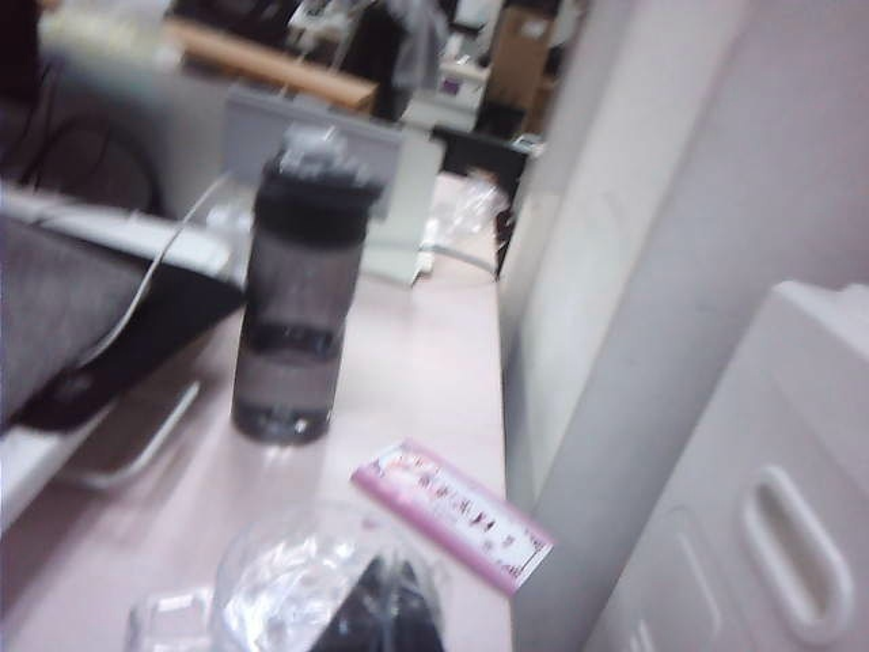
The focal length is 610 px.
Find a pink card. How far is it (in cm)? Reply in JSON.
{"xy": [481, 529], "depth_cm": 38.4}
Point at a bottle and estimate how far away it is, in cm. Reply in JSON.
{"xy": [318, 193], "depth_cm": 34.3}
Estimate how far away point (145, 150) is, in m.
0.581
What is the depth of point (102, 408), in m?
0.321
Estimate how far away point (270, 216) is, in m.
0.351
